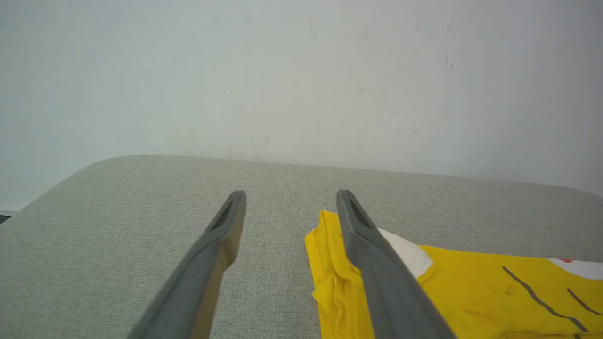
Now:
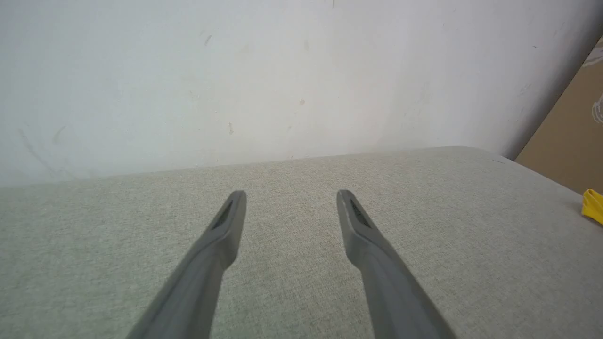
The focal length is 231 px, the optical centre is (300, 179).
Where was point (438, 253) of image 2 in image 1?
[497, 235]
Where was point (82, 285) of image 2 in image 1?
[320, 202]
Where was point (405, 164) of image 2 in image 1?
[494, 190]
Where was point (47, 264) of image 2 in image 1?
[303, 194]
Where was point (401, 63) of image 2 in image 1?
[507, 110]
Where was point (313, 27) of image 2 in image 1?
[432, 85]
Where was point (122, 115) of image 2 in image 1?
[302, 135]
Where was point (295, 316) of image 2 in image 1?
[408, 232]
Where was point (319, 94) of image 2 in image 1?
[429, 131]
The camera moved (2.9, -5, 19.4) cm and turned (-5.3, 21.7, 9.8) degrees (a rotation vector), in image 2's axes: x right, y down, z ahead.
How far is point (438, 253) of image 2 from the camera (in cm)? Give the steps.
Same point in image 1: (497, 235)
Lens distortion: too large to triangulate
Estimated depth: about 18.1 cm
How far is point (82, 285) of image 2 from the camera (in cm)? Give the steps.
Same point in image 1: (320, 202)
Lens distortion: too large to triangulate
Estimated depth: about 12.0 cm
